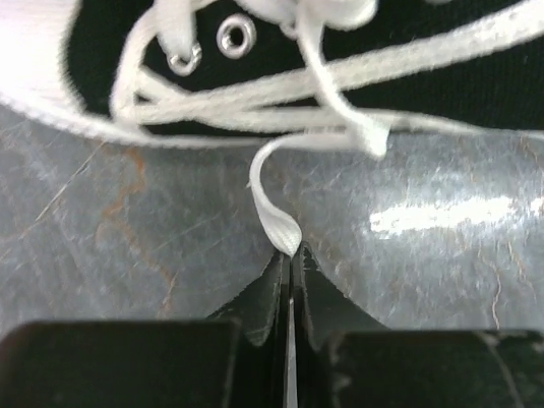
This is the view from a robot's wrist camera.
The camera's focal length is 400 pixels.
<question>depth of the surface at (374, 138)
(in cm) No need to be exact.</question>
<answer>About 9 cm.</answer>
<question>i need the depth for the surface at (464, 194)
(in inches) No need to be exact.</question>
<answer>About 6 in.</answer>
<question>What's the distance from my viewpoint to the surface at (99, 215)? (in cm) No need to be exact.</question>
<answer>About 16 cm.</answer>
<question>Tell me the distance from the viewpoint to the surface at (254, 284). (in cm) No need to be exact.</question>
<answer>About 10 cm.</answer>
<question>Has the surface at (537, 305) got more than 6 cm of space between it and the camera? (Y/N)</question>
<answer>Y.</answer>
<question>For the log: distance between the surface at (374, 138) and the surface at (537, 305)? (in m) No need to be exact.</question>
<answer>About 0.12 m.</answer>
